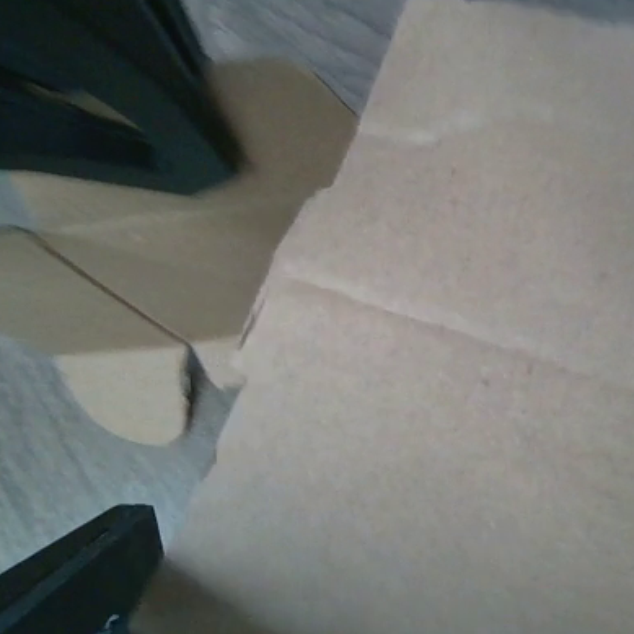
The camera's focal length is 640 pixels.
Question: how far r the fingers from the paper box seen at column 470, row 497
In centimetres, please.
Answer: 2.3 centimetres.

